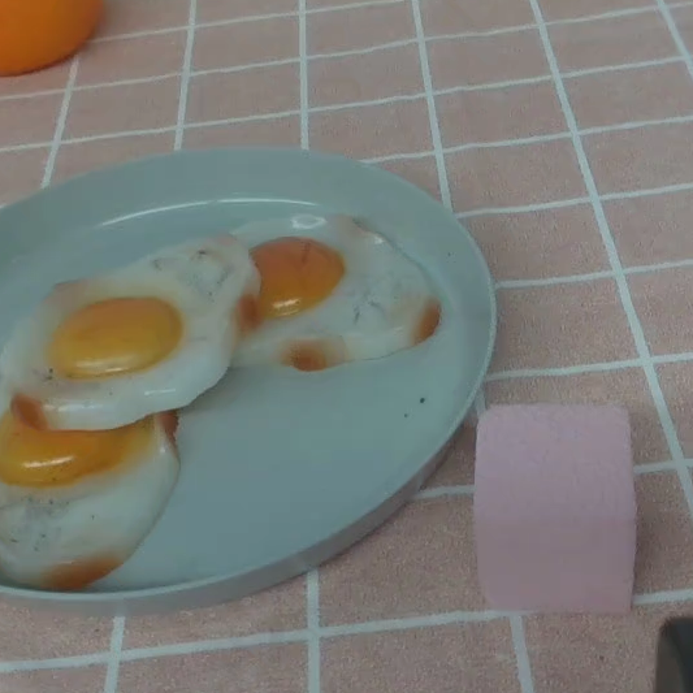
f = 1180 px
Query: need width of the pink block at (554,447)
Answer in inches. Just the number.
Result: 1.3
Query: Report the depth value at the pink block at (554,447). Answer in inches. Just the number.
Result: 10.3
